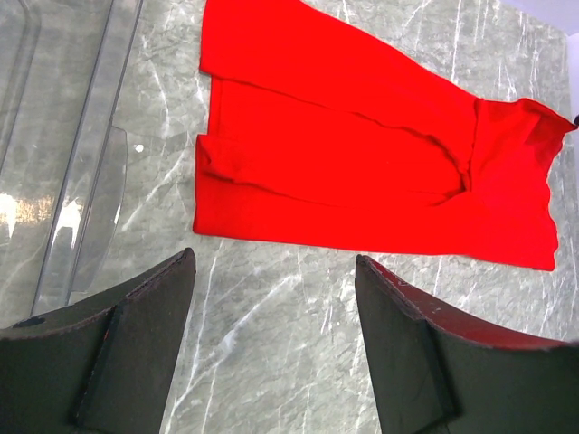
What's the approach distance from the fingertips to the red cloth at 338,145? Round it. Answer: Roughly 22 cm ahead of the tips.
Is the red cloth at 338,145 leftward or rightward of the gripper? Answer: Hmm, right.
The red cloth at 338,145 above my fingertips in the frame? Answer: Yes.
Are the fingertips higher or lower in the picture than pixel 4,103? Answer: The fingertips are lower in the picture.
